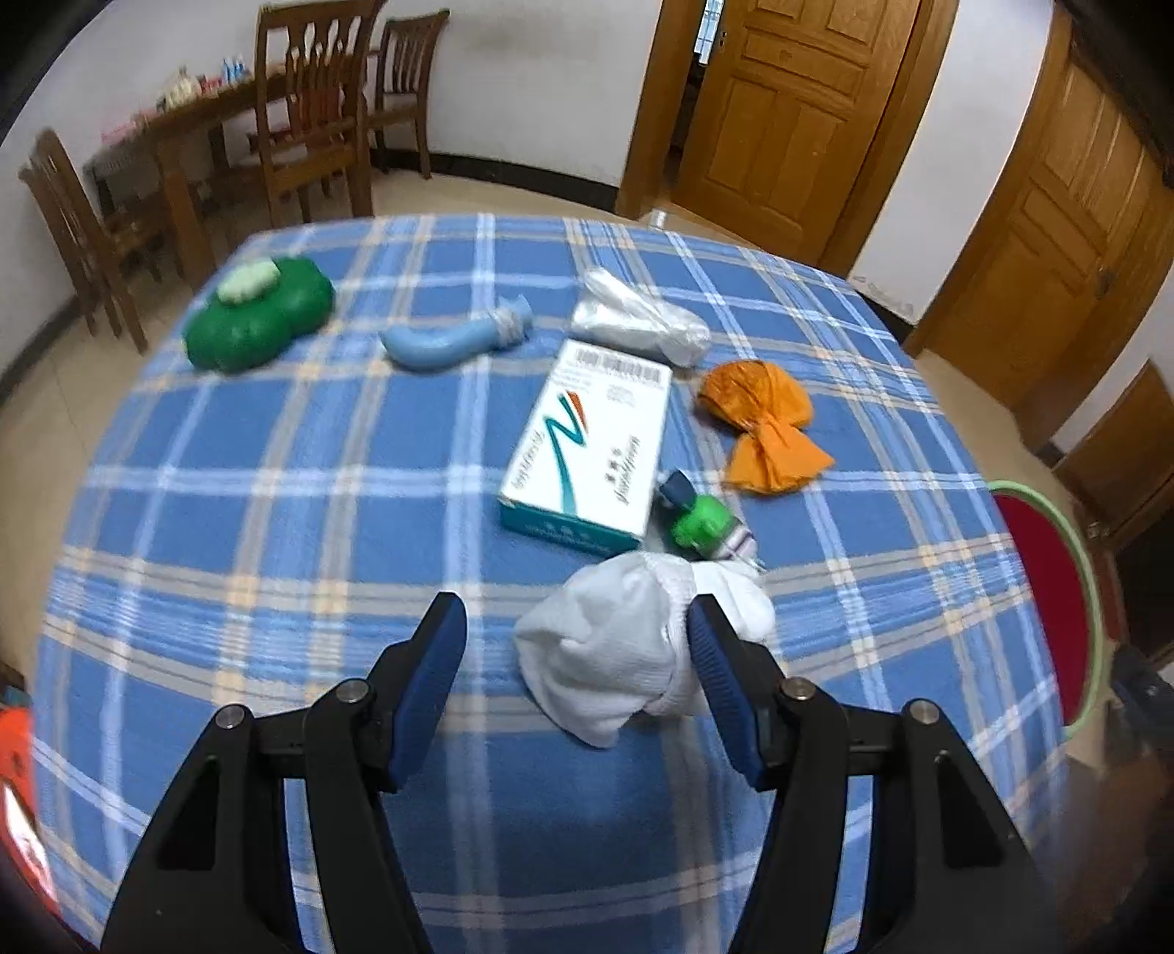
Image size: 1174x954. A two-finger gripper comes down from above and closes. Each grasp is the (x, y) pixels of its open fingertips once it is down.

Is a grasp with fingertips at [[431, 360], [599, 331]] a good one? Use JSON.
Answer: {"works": false, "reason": "finger_hits_object"}

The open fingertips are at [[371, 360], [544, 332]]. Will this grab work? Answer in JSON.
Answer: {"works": true}

